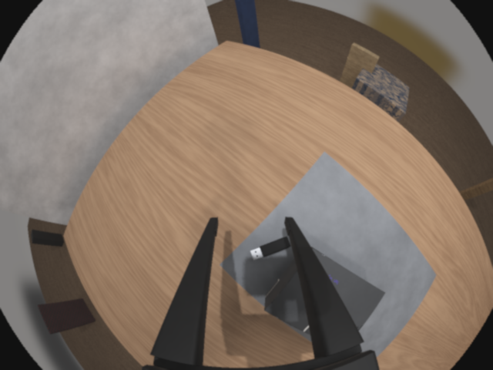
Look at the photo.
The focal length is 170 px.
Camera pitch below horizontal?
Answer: Around 73°.
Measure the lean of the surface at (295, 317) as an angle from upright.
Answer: Around 90°.
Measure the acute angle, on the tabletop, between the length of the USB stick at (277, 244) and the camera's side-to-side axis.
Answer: Around 20°.
